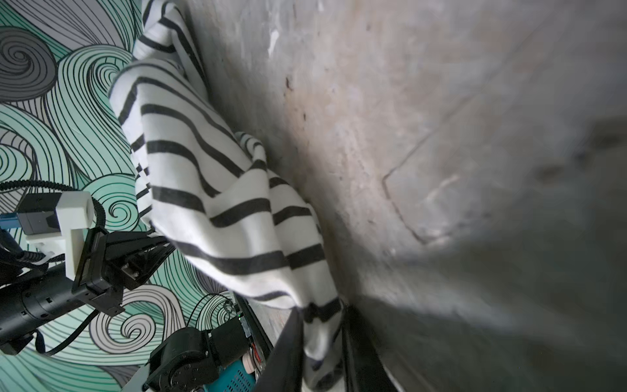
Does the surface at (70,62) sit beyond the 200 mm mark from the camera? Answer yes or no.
Yes.

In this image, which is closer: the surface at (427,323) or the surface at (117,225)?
It's the surface at (427,323).

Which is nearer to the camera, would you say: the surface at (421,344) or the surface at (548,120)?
The surface at (548,120) is closest.

